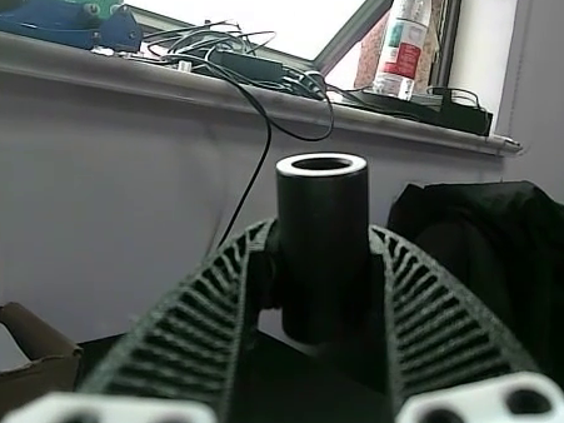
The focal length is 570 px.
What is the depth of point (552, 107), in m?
1.44
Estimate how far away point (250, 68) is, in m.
0.70
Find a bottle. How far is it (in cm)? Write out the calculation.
Position in the image: (410, 13)
Edges: (387, 24), (425, 34)
Span in pixels = sqrt((425 - 387)**2 + (34 - 24)**2) = 39 px
True span ~ 6.8 cm
Distance = focal length * true span / span in pixels = 570 * 6.8 / 39 = 99.4 cm
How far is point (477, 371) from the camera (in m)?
0.09
